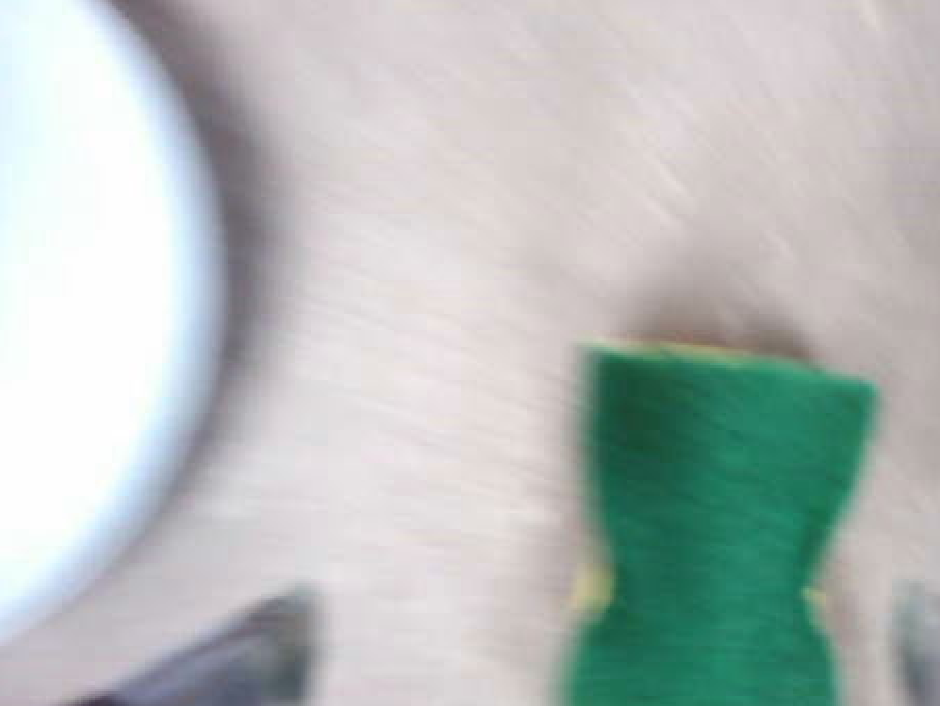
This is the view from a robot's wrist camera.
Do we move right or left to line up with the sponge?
right

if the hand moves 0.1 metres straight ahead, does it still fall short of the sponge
No

